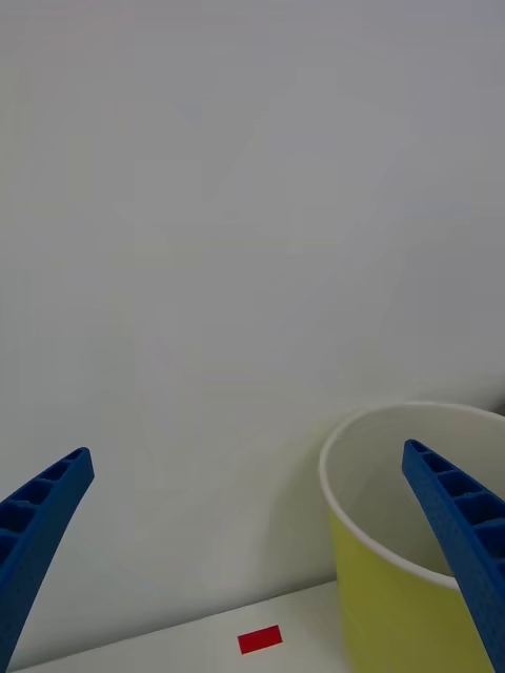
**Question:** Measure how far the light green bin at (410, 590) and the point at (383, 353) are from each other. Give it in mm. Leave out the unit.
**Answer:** 196

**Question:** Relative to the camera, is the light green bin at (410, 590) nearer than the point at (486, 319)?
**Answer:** yes

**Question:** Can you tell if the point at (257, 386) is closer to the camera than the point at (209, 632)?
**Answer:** yes

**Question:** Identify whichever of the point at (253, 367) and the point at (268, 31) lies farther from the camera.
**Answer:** point at (253, 367)

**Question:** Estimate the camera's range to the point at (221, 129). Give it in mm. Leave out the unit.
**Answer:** 291

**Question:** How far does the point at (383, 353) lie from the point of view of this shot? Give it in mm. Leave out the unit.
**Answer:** 393

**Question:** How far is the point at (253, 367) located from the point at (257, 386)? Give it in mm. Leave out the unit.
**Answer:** 20

